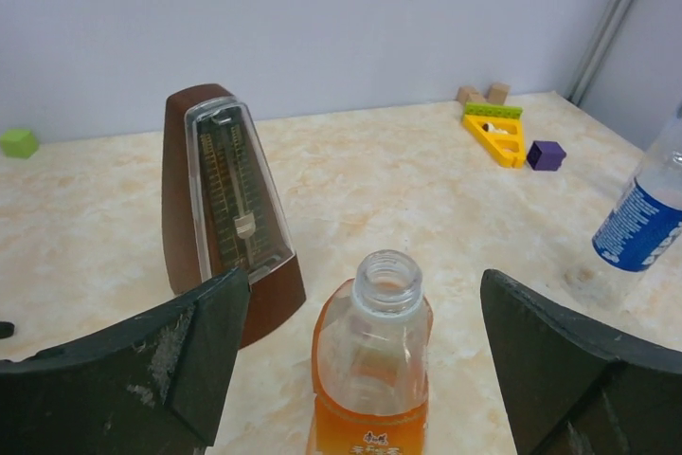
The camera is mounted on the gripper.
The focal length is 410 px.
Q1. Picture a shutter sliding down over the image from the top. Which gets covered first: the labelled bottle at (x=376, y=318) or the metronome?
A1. The metronome.

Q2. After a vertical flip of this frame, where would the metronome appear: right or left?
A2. Left.

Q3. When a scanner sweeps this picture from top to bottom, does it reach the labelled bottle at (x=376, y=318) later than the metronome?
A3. Yes.

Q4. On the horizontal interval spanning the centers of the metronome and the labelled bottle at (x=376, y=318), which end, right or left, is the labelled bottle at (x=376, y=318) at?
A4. Right.

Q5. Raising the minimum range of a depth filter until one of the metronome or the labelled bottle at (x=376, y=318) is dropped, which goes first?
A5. The labelled bottle.

